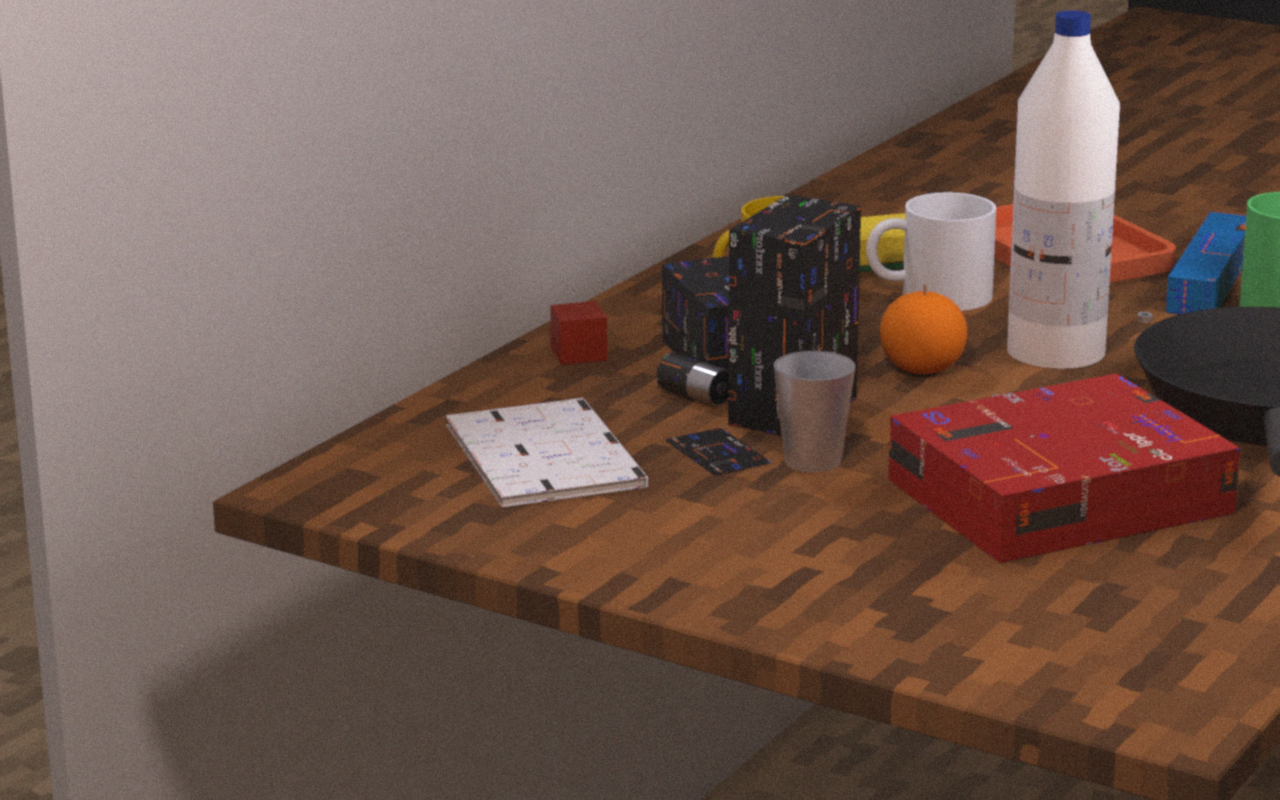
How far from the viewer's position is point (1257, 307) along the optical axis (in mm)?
2548

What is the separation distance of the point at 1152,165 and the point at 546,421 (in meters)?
0.971

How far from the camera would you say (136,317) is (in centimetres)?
243.9

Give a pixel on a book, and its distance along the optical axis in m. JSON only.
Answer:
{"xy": [545, 452], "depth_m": 2.346}

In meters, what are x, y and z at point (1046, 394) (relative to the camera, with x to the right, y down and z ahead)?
(0.332, -0.004, 2.328)

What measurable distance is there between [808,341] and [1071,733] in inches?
21.43

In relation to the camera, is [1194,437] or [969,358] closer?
[1194,437]

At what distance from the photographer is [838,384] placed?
7.524 ft

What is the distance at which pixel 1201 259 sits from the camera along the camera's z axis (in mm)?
2692

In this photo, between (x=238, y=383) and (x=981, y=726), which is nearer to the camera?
(x=981, y=726)

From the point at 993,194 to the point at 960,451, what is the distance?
0.830 metres

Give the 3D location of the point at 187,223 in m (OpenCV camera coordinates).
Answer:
(-0.393, -0.153, 2.472)

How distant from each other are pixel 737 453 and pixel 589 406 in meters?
0.151

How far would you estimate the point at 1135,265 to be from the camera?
9.028 feet

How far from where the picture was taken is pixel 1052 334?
8.288ft

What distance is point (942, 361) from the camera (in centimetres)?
249.8

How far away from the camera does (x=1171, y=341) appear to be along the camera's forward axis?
99.11 inches

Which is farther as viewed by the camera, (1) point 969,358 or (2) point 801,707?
(2) point 801,707
